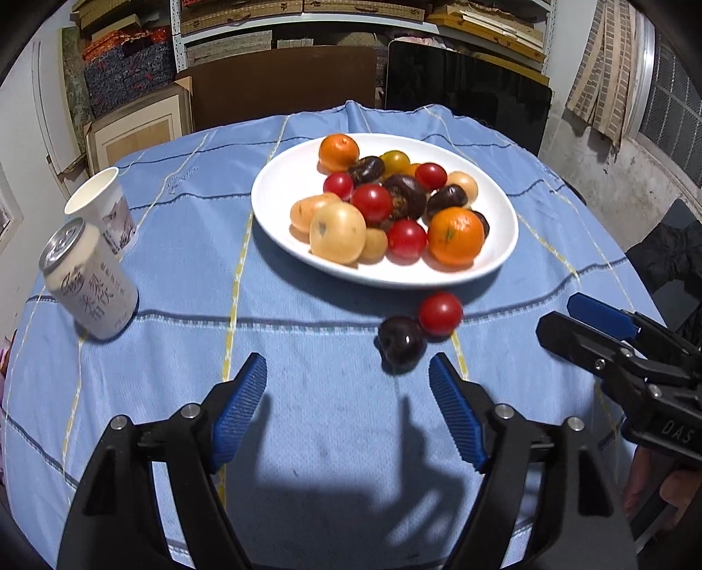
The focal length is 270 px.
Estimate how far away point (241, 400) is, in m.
0.087
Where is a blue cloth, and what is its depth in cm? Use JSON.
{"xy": [349, 474], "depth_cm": 12.4}
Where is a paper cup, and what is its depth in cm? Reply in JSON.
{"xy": [120, 228], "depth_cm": 19.9}
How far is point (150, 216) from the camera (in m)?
0.256
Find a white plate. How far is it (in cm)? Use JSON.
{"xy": [291, 176], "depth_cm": 27.0}
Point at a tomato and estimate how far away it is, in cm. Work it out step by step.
Location: (371, 198)
Edge pixels: (360, 186), (387, 218)
Apparent span = sqrt((387 - 360)^2 + (218 - 186)^2) = 42 px
Actual span: about 3.0 cm
Distance from the camera = focal length * actual span / apparent span = 270 * 3.0 / 42 = 19.3 cm
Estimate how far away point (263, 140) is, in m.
0.383
